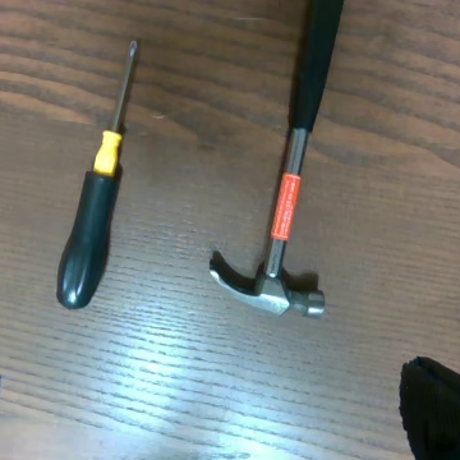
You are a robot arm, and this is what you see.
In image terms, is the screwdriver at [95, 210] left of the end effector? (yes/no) Yes.
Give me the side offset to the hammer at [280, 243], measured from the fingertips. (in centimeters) Right: 4.4cm.
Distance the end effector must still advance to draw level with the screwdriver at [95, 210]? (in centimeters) 13.6cm.
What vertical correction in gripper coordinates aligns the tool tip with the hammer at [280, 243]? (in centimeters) Down: 3.4cm.
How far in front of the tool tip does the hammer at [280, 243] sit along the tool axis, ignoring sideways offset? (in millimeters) 130mm.
